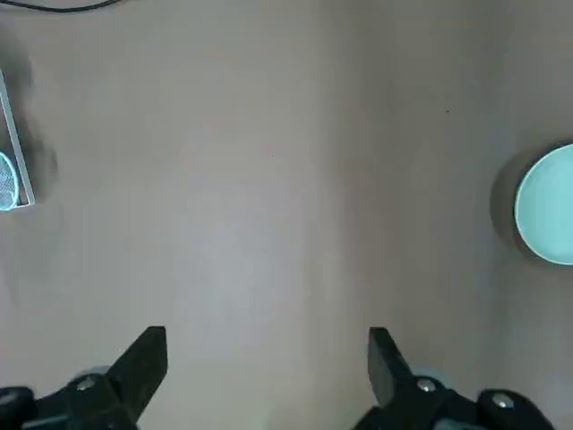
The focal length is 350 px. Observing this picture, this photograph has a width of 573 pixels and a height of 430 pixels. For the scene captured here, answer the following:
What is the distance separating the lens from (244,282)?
612 mm

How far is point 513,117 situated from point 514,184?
0.358ft

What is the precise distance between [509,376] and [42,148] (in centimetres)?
91.9

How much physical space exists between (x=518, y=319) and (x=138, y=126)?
741 mm

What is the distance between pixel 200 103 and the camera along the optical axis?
0.571m

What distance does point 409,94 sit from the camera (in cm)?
56.4

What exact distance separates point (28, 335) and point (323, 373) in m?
0.547

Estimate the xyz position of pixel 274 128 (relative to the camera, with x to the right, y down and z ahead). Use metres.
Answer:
(-0.023, -0.151, 0.575)

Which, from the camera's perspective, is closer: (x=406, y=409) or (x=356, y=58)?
(x=406, y=409)

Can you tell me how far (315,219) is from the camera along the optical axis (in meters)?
0.595

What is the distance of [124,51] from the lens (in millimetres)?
562

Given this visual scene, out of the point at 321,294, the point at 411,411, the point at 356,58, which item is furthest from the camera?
the point at 321,294

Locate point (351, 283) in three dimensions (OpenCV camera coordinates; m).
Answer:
(0.111, 0.111, 0.609)

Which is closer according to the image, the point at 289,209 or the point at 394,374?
the point at 394,374

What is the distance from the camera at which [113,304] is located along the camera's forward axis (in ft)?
2.040

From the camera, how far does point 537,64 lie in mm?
555

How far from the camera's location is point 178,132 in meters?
0.578

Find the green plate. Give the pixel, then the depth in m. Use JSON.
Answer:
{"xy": [548, 203], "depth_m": 0.576}
